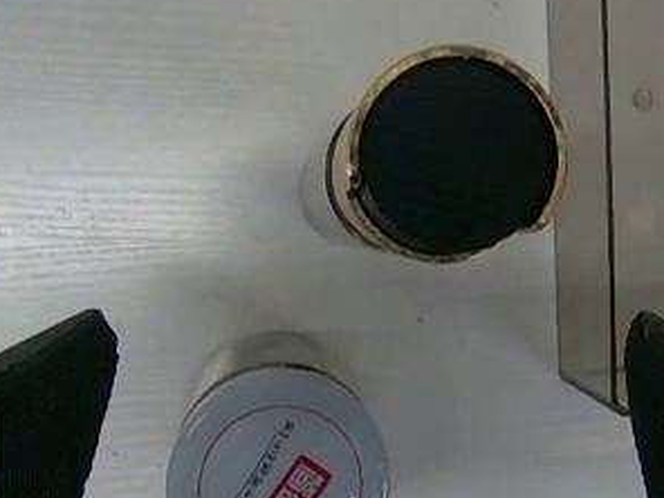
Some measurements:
Is the black cap at (460,162) small enough across to fit a 2 in opening? Yes or no?
Answer:
Yes
what is distance of the black cap at (460,162) to the camera
(in inches)
Answer:
6.7 in
